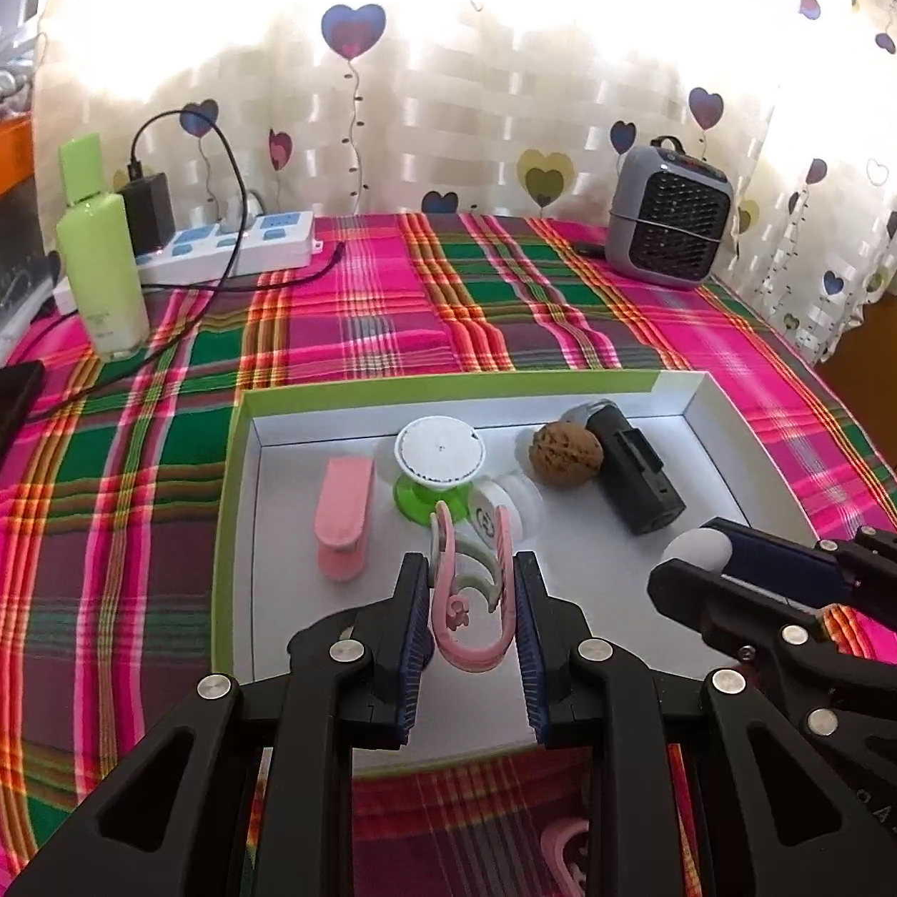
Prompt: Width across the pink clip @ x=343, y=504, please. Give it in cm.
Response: 1.8

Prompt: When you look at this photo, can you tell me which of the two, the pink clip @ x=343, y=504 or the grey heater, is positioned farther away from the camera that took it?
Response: grey heater

